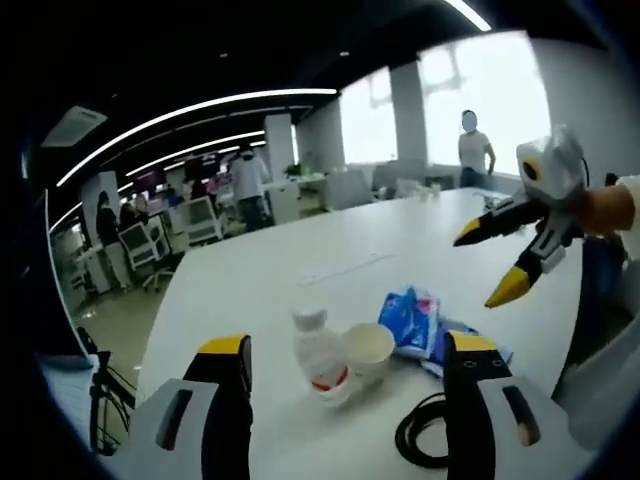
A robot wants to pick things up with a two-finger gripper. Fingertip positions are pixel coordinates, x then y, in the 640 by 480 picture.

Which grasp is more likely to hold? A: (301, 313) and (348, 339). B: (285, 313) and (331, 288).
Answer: A

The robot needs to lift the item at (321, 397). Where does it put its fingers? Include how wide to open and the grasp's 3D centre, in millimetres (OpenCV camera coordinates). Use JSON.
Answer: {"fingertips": [[282, 345], [337, 313]], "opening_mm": 68, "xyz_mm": [-30, 82, 201]}

